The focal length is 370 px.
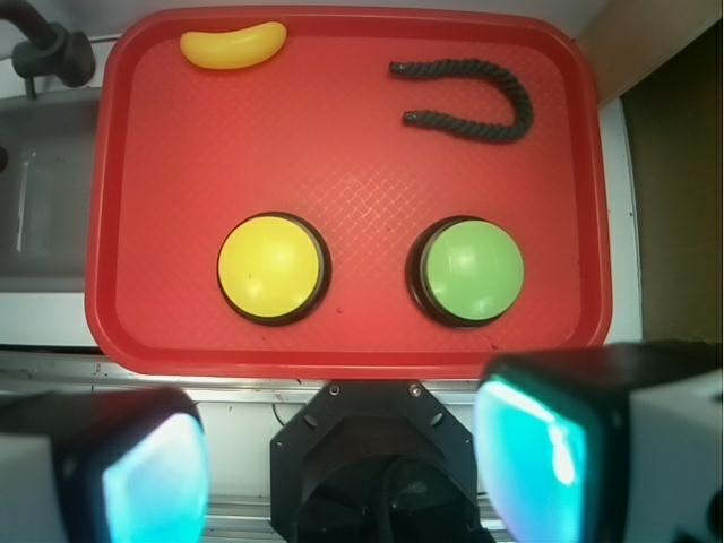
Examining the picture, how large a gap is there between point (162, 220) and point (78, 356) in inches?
5.24

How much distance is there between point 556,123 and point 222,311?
31.9 cm

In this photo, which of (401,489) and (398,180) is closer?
(401,489)

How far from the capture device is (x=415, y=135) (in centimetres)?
30.3

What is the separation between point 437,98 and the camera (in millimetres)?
307

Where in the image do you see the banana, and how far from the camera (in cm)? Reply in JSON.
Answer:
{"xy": [234, 46], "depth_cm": 28.9}

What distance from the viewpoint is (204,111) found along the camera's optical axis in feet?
0.989

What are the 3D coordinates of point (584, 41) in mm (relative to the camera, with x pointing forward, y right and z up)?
(306, 213, 209)

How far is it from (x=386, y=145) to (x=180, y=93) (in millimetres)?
177

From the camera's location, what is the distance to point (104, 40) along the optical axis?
323mm

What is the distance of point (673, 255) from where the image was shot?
276 millimetres

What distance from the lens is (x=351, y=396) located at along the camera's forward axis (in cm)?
25.9

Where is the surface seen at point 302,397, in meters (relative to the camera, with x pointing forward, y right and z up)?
(0.288, -0.032, -0.094)

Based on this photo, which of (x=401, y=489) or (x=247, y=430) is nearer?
(x=401, y=489)

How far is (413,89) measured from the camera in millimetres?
307

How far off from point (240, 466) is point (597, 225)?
342 millimetres

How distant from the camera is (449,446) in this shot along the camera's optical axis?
9.88 inches
